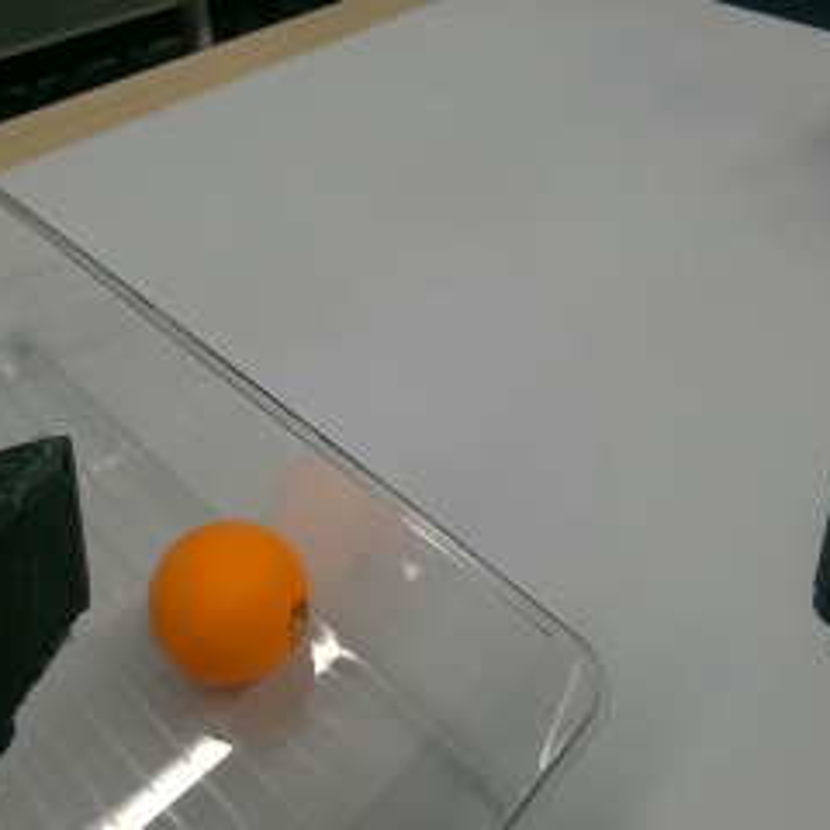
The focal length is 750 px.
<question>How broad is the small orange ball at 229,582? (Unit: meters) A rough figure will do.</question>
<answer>0.04</answer>
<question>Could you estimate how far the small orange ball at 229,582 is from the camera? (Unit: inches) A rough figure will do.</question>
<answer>7</answer>
